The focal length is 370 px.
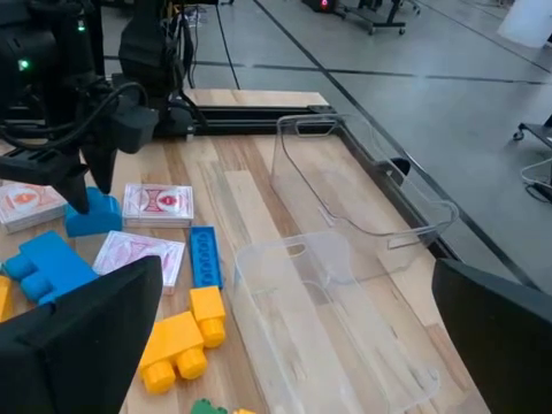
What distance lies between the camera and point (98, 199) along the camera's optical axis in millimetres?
454

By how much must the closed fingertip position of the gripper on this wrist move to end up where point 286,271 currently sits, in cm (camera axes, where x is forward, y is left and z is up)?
(38.1, -0.7, -6.6)

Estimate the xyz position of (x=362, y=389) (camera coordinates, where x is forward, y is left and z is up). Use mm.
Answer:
(397, -91, -192)

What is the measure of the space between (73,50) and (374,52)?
4321 millimetres

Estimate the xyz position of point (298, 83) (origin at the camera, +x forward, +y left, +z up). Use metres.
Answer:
(3.125, -0.183, 1.026)

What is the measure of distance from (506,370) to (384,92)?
3.574 metres

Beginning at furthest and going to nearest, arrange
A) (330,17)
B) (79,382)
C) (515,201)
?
(330,17), (515,201), (79,382)

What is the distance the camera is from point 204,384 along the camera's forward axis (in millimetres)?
361

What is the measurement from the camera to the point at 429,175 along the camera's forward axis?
8.154 ft

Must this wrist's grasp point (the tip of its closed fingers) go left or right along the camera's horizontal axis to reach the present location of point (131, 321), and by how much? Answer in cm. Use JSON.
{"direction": "left", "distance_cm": 4.1}

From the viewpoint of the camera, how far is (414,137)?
2.848 metres

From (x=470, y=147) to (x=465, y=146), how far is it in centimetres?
4.6

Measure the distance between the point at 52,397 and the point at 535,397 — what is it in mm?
89

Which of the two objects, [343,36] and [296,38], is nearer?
[296,38]

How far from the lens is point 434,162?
2.629 m

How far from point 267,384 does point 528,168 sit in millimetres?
3161

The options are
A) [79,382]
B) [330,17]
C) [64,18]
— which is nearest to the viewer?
[79,382]

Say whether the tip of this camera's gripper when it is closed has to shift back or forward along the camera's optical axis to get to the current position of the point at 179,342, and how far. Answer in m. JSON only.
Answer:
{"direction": "forward", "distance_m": 0.247}

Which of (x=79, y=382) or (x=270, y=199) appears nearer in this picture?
(x=79, y=382)

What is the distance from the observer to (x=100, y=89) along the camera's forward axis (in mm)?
360

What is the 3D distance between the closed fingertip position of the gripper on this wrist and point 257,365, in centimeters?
31.1

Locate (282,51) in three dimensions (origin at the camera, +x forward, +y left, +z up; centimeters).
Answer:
(363.0, -5.8, 150.6)

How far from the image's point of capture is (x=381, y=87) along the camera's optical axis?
342.6 cm

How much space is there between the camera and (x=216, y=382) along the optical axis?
1.202ft

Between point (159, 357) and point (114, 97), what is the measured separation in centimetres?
25.2

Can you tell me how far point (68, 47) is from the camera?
12.49 inches
